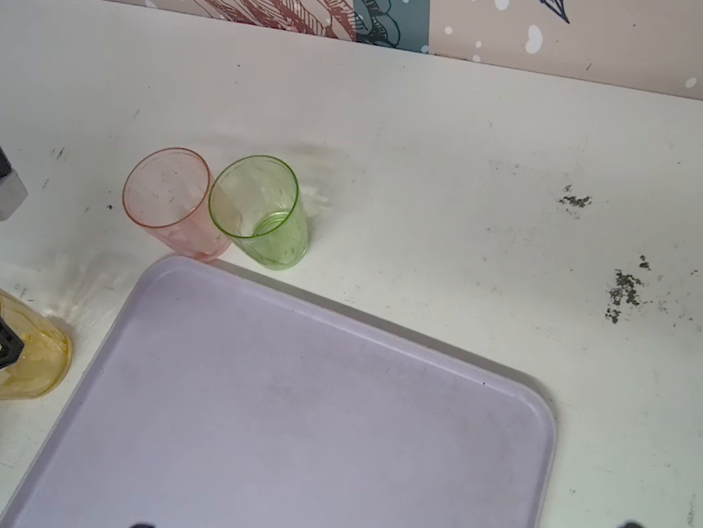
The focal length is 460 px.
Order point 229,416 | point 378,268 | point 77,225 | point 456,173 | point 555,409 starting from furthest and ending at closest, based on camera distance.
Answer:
point 77,225, point 456,173, point 378,268, point 229,416, point 555,409

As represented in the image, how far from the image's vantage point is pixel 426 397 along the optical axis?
36.5 centimetres

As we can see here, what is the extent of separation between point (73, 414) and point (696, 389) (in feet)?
1.678

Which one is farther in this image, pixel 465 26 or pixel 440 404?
pixel 465 26

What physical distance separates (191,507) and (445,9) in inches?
19.68

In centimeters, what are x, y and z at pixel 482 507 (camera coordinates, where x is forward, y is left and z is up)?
(32.7, -9.8, -17.0)

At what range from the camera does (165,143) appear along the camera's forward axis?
20.32 inches

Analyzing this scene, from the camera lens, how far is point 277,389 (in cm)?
38.6

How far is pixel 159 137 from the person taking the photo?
521 mm

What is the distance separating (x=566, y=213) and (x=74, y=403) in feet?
1.512

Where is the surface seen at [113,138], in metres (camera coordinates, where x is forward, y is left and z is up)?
(0.529, 0.258, 0.127)

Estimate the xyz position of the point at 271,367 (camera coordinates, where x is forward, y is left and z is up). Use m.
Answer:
(0.394, 0.066, -0.083)

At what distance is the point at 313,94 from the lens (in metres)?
0.515

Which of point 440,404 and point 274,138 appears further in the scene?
point 274,138

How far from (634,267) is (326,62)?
37.9 cm

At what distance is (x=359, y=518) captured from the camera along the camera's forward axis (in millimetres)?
337

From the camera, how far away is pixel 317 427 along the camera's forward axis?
0.369 m

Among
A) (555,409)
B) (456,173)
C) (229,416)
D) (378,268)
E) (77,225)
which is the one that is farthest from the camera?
(77,225)

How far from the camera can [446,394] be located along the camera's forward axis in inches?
14.29

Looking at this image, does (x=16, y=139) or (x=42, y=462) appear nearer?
(x=42, y=462)

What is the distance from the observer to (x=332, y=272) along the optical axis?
42.6cm

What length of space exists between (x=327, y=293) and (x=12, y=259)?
0.322 metres

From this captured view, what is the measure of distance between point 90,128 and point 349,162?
29.9 cm
